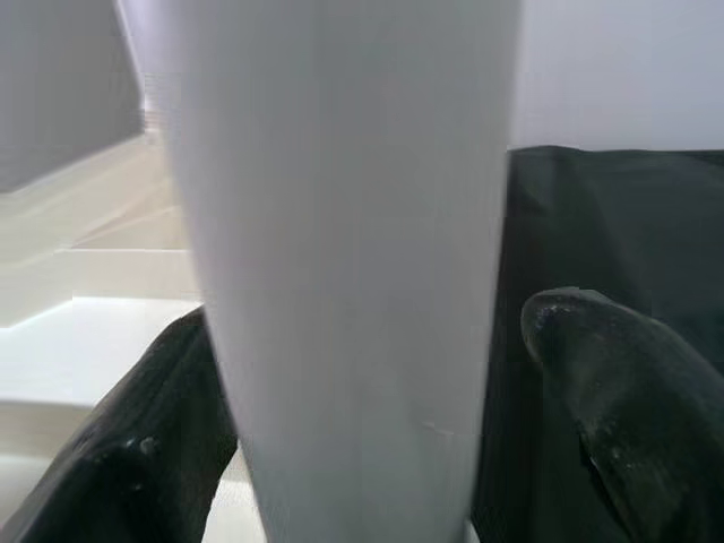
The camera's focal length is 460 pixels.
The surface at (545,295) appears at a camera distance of 0.092 metres.
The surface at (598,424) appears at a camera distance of 0.072 metres.
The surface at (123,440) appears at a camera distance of 0.060 metres.
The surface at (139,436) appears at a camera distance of 0.061 metres.
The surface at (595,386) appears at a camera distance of 0.073 metres.
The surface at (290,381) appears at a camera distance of 0.061 metres.
